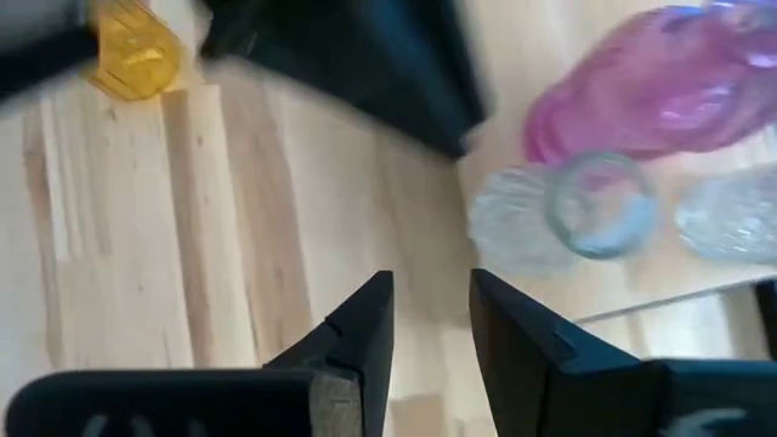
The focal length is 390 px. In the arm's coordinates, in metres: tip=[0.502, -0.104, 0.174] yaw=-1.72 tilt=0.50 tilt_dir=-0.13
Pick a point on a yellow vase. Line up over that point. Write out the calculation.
Yellow vase: pixel (139, 64)
Going straight down, the gripper lands at: (413, 277)
Gap right in the picture: about -0.185 m
Gap up in the picture: about 0.140 m
Picture right, in the arm's axes = (cos(yaw), sin(yaw)) = (cos(-1.72), sin(-1.72)) = (-0.149, -0.989)
Picture up, in the arm's axes = (-sin(yaw), cos(yaw)) = (0.989, -0.149)
Move = gap right * picture right + gap up * picture up = -0.185 * (-0.149, -0.989) + 0.140 * (0.989, -0.149) = (0.166, 0.162) m
Goal = tip + move = (0.502, -0.104) + (0.166, 0.162) = (0.668, 0.058) m
Length of the move = sqrt(0.166^2 + 0.162^2) = 0.232 m
Lined up to begin with (within 0.02 m)? 0.232 >= 0.02, so no
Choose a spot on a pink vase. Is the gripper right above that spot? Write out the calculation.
Pink vase: pixel (668, 92)
Going straight down, the gripper lands at: (413, 277)
Gap right in the picture: about 0.097 m
Gap up in the picture: about 0.075 m
Picture right, in the arm's axes = (cos(yaw), sin(yaw)) = (cos(-1.72), sin(-1.72)) = (-0.149, -0.989)
Picture up, in the arm's axes = (-sin(yaw), cos(yaw)) = (0.989, -0.149)
Move = gap right * picture right + gap up * picture up = 0.097 * (-0.149, -0.989) + 0.075 * (0.989, -0.149) = (0.060, -0.107) m
Goal = tip + move = (0.502, -0.104) + (0.060, -0.107) = (0.562, -0.211) m
Length of the move = sqrt(0.060^2 + (-0.107)^2) = 0.123 m
Lined up (within 0.02 m)? 0.123 >= 0.02, so no
